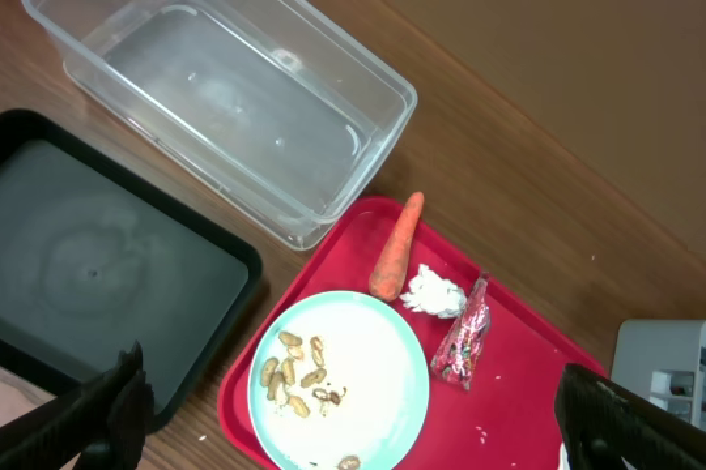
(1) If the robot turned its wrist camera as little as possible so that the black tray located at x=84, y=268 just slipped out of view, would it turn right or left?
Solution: Right.
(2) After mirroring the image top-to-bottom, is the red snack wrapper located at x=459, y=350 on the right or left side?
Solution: Right.
